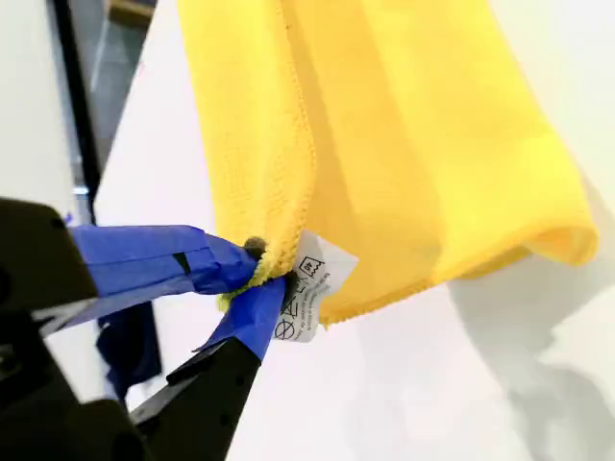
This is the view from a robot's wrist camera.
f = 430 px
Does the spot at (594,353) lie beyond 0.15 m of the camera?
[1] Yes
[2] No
1
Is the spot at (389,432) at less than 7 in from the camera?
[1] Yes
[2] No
2
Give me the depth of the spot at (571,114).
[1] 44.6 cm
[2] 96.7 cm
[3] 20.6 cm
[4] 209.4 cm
3
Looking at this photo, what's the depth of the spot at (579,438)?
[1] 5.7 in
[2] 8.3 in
2
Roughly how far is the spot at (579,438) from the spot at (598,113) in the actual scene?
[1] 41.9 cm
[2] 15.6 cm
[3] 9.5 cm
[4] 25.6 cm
2
